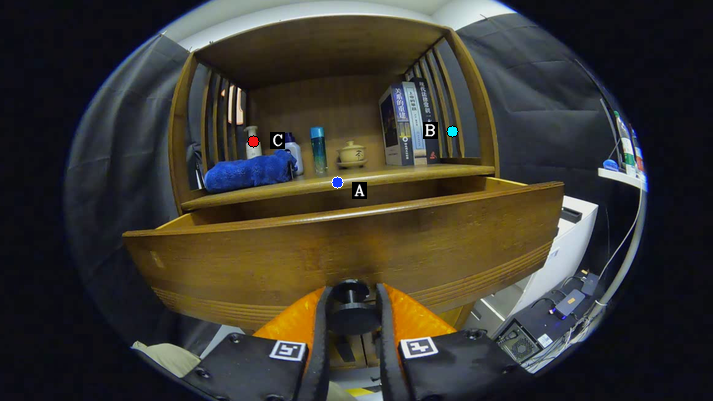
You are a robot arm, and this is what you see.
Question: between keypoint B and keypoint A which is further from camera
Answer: keypoint B

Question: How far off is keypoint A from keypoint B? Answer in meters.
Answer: 0.34

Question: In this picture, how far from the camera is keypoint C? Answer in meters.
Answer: 0.52

